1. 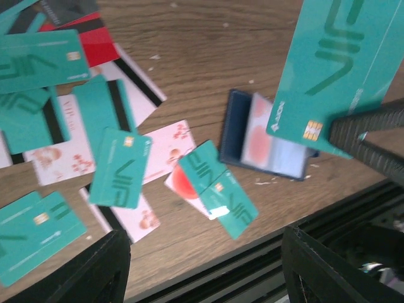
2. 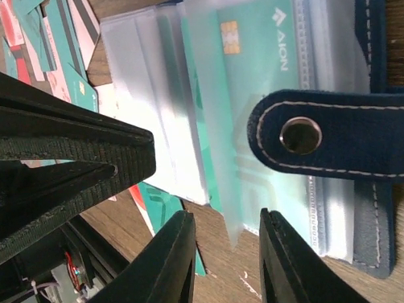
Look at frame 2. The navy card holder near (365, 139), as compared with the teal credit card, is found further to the right in the image.
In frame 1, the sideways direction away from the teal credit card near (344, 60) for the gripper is left.
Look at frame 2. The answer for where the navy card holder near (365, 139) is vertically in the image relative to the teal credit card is down.
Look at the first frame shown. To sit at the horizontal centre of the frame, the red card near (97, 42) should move right.
